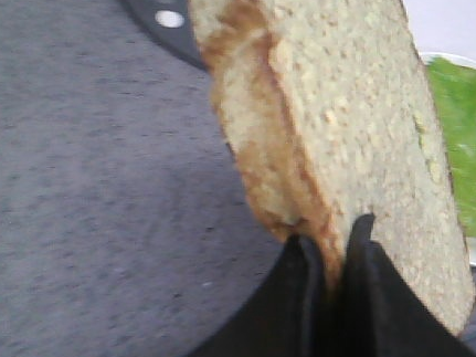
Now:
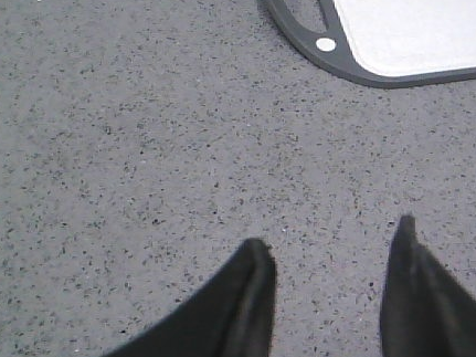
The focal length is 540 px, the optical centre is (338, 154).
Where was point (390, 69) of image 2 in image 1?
hidden
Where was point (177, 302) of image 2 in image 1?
out of view
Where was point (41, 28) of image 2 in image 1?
out of view
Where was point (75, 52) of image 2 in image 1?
out of view
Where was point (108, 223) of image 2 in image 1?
out of view
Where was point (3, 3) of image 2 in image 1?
out of view
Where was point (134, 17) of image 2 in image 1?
out of view
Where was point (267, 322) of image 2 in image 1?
on the gripper
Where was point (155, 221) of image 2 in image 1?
out of view
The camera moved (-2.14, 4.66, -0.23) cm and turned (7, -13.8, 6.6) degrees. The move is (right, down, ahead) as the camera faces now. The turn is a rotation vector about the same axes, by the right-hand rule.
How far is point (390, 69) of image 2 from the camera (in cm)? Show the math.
Match in image 1: hidden, so can't triangulate
Depth by eye ≈ 40.0 cm
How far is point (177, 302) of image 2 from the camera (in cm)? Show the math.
Match in image 1: out of view, so can't triangulate
Depth by eye ≈ 28.4 cm
